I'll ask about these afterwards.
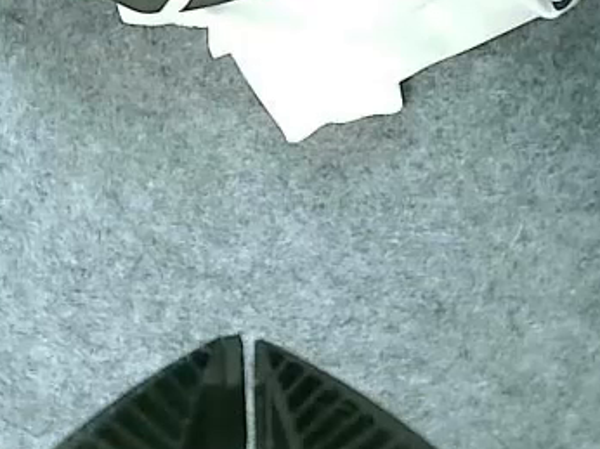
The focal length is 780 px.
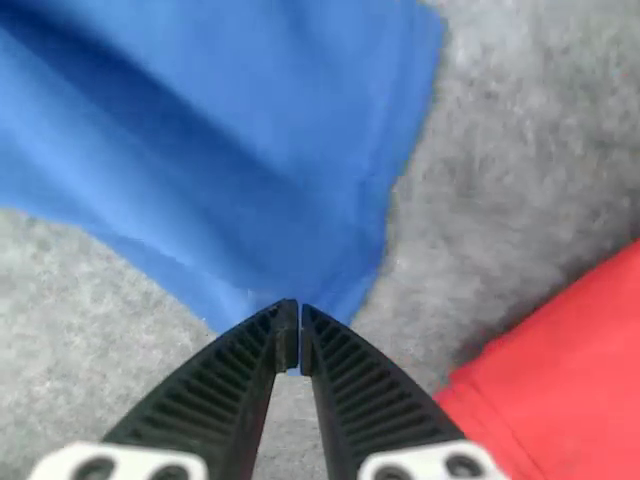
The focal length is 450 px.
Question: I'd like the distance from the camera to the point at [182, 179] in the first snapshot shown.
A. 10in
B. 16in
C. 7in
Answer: A

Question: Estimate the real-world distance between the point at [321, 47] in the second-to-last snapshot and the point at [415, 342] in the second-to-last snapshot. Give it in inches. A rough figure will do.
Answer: 4in.

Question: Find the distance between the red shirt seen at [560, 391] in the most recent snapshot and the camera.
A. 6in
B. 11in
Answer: A

